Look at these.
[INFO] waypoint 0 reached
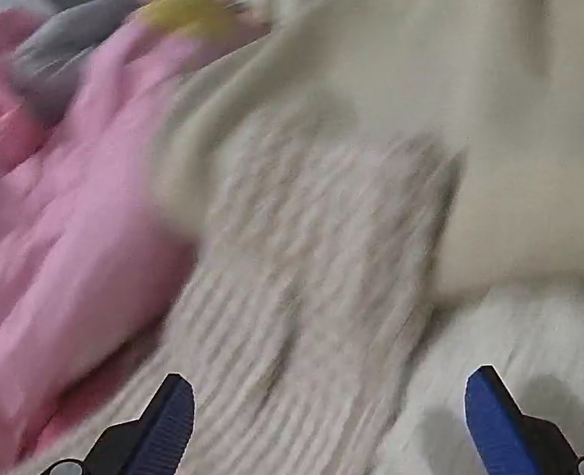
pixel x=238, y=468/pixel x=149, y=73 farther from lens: pixel x=149, y=73
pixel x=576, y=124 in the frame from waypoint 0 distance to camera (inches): 6
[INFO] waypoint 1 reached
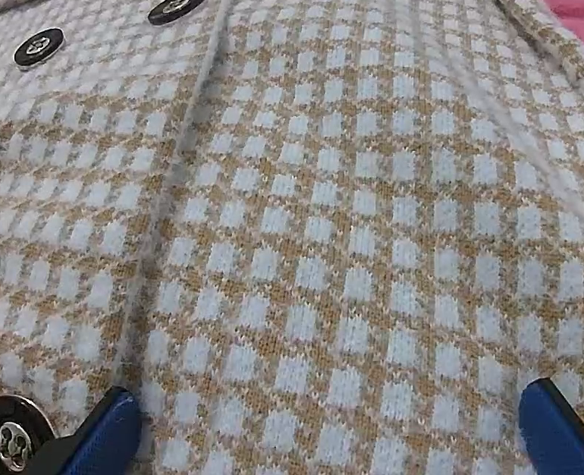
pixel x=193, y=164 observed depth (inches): 5
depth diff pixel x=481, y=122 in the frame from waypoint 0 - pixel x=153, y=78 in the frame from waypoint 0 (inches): -7
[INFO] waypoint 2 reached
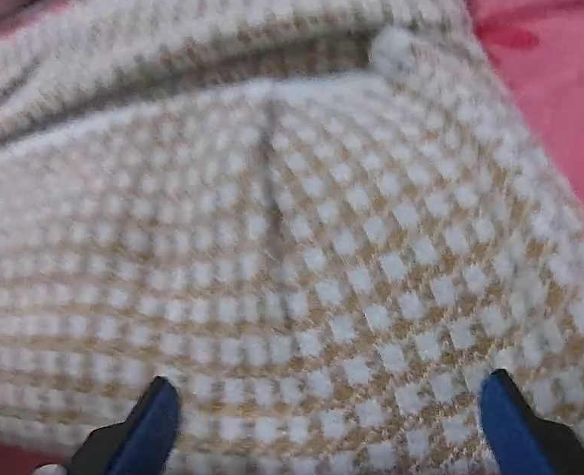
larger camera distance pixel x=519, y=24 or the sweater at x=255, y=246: pixel x=519, y=24
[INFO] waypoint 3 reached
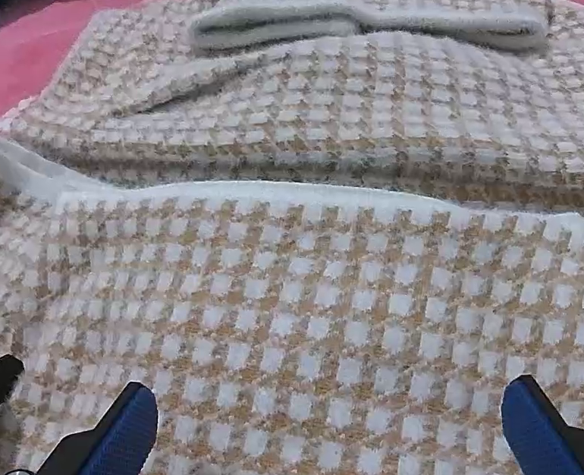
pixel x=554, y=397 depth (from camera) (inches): 5
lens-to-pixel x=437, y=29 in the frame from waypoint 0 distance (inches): 9
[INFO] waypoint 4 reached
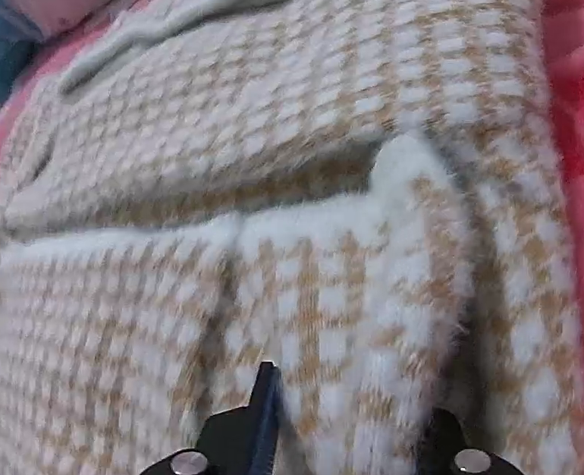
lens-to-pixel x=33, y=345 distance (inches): 8
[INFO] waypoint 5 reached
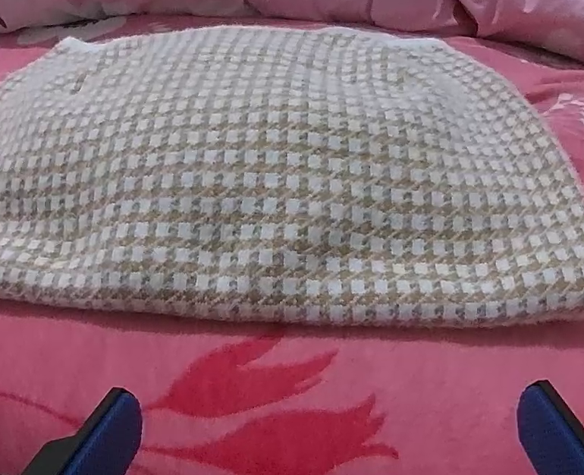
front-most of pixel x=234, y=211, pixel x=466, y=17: pixel x=234, y=211
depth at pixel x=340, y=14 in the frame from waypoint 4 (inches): 7
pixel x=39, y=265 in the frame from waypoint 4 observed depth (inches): 9
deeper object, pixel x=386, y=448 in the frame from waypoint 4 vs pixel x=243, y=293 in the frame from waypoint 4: pixel x=243, y=293 in the frame from waypoint 4
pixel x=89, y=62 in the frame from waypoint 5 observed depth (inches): 14
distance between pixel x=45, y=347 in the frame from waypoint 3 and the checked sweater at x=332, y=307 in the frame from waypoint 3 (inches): 5
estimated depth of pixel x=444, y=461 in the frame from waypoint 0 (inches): 7
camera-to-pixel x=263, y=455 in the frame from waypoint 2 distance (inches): 5
